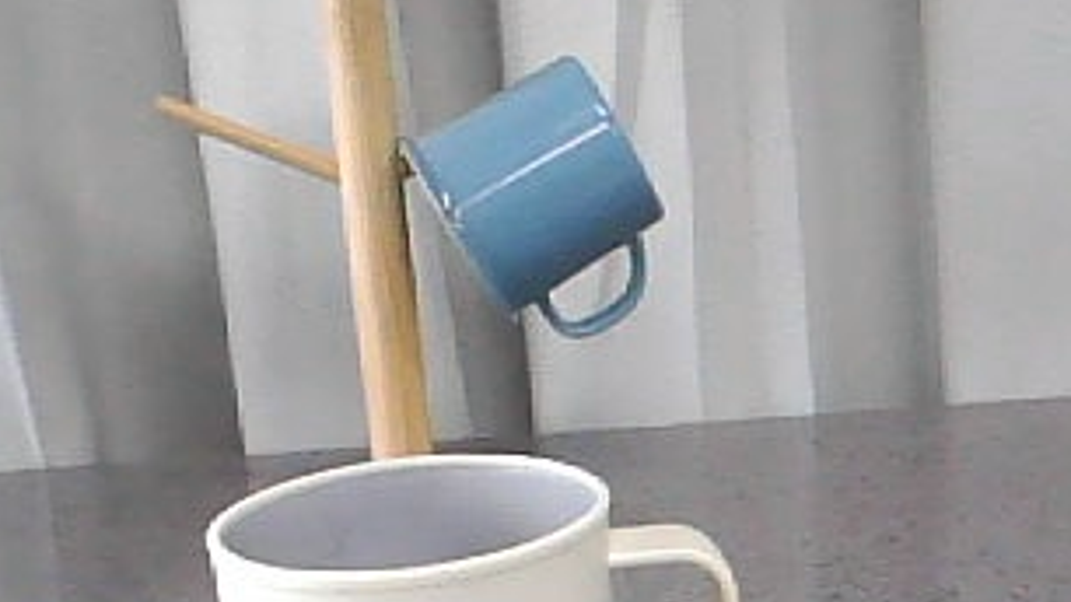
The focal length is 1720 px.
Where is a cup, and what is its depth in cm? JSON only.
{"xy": [540, 187], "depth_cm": 57.8}
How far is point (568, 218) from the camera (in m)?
0.584
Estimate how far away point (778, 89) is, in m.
0.736
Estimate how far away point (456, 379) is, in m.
0.806
